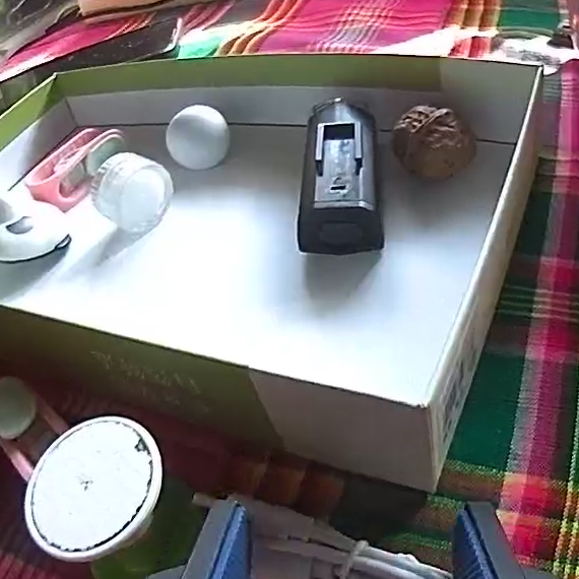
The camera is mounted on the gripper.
1. How far back from the lens is the green-sided box at (336, 361)? Answer in a sentence.
Seen from the camera, the green-sided box at (336, 361) lies at a depth of 0.169 meters.
2. The ball at (200, 136) is how far from the camera? Answer in a sentence.
In this image, the depth of the ball at (200, 136) is roughly 0.228 meters.
3. What's the 3D distance the walnut at (432, 140) to the green-sided box at (336, 361)? Answer in a sentence.
A straight line from the walnut at (432, 140) to the green-sided box at (336, 361) would be 0.082 meters long.
4. The walnut at (432, 140) — how wide is it in reality? Answer in a sentence.
To fit around the walnut at (432, 140), the fingers should spread 0.026 meters.
